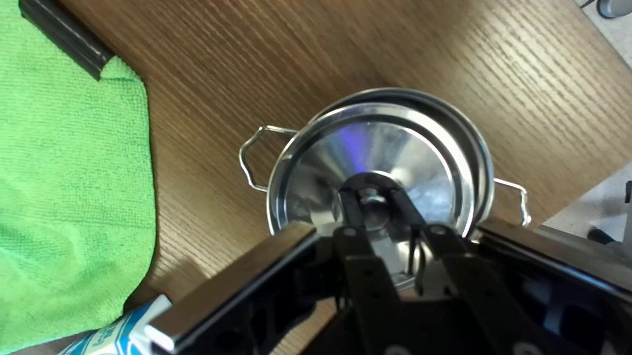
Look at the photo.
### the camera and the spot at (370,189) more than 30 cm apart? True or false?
False

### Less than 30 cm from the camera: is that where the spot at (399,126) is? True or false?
True

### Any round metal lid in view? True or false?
True

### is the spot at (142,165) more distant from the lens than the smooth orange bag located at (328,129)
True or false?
Not in this picture

